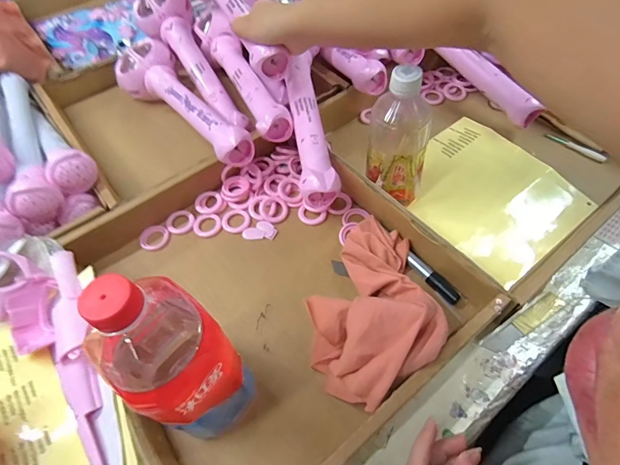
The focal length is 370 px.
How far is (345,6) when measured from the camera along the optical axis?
0.345m

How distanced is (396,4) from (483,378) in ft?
1.193

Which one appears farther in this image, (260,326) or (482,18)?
(260,326)

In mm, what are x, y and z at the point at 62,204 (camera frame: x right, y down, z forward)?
(-306, -35, 458)

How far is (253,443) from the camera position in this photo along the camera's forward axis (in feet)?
1.191

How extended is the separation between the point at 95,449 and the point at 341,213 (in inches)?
14.01

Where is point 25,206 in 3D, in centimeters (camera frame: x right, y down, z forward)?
(-32.9, -3.0, 42.9)

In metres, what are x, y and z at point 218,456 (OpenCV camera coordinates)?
(-0.086, 0.210, 0.354)

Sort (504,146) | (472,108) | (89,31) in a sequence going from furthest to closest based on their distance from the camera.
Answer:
(89,31) > (472,108) > (504,146)

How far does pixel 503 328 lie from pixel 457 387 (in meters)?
0.085

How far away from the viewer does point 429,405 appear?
376 mm

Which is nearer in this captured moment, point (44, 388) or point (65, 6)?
point (44, 388)

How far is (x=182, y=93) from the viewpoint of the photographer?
544 millimetres

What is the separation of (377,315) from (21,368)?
356mm

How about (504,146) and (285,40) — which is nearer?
(285,40)

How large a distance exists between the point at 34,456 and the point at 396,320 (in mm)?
340

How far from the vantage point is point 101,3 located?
0.855 meters

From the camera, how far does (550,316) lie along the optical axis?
417mm

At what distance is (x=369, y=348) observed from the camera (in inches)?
14.05

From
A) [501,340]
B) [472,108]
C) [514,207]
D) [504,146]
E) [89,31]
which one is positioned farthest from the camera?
[89,31]

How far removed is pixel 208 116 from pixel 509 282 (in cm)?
43.0

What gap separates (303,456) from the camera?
361 mm

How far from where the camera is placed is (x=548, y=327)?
16.13 inches
